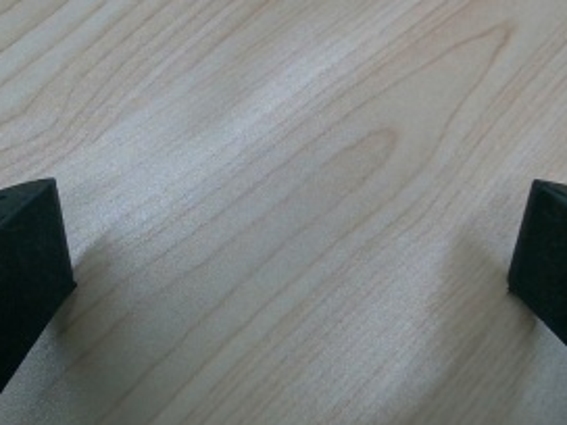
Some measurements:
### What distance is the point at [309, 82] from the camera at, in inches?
4.5 inches

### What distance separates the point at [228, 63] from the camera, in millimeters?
114 millimeters

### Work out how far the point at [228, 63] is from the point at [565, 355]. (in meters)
0.099 meters

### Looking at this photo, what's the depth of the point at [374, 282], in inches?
3.8 inches

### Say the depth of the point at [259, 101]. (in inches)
4.3 inches

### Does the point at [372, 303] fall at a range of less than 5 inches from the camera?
yep

